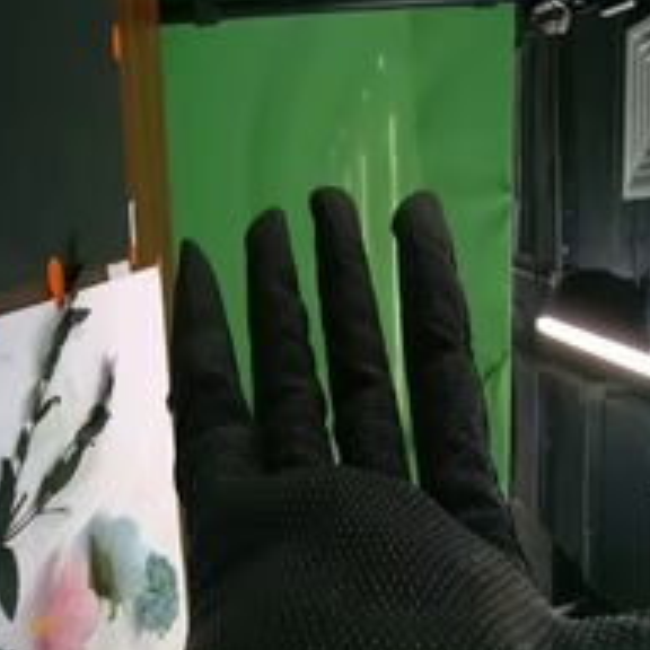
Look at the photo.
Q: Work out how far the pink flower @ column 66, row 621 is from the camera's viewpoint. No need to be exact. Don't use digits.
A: twenty-five centimetres
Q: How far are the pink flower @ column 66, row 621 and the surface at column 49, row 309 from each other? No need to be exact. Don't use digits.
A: eleven centimetres
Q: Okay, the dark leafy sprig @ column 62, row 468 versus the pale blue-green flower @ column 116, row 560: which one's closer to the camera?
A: the dark leafy sprig
